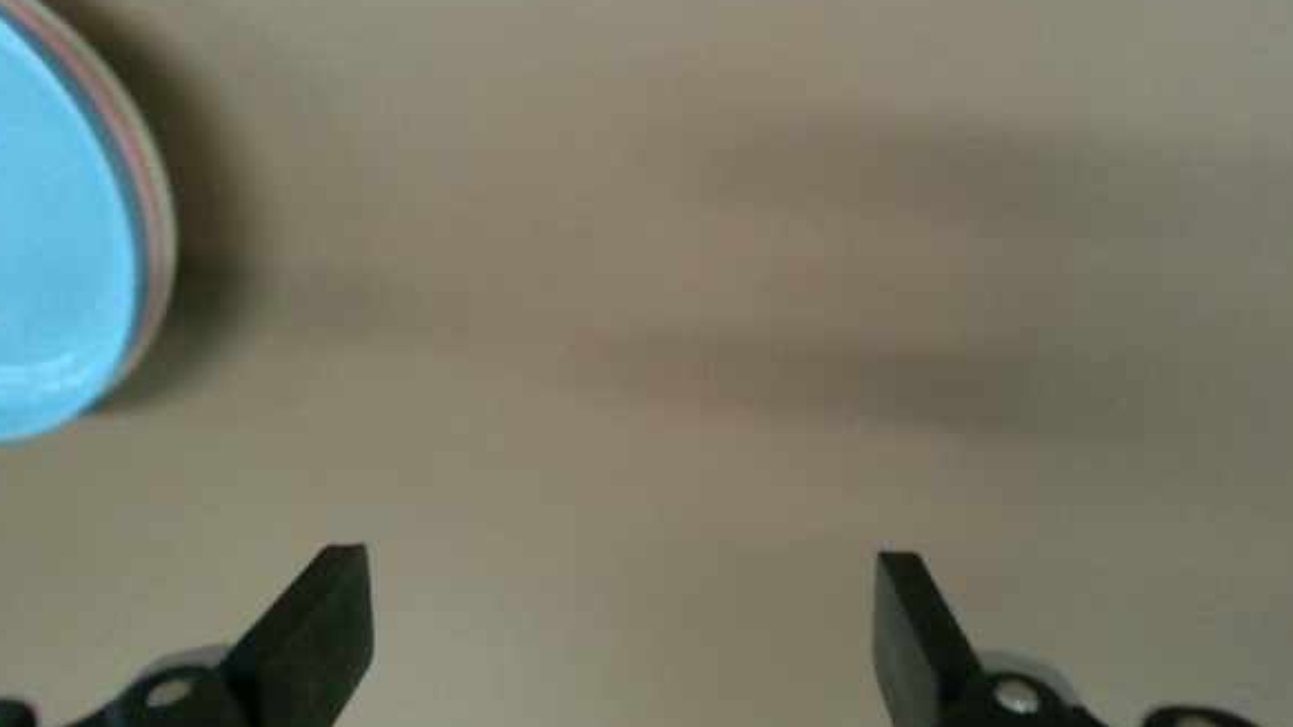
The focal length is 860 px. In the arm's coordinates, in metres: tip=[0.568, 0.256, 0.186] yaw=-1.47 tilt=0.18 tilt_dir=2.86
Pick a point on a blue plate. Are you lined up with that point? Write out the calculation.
Blue plate: pixel (56, 223)
Where the gripper would land: (687, 273)
Offset right in the picture ≈ -0.254 m
Offset up in the picture ≈ 0.025 m
Picture right, in the arm's axes = (cos(yaw), sin(yaw)) = (cos(-1.47), sin(-1.47)) = (0.101, -0.995)
Picture up, in the arm's axes = (-sin(yaw), cos(yaw)) = (0.995, 0.101)
Move = offset right * picture right + offset up * picture up = -0.254 * (0.101, -0.995) + 0.025 * (0.995, 0.101) = (-0.001, 0.255) m
Target = tip + move = (0.568, 0.256) + (-0.001, 0.255) = (0.567, 0.511) m
Distance to move = sqrt((-0.001)^2 + 0.255^2) = 0.255 m
Lined up (within 0.02 m)? 0.255 >= 0.02, so no
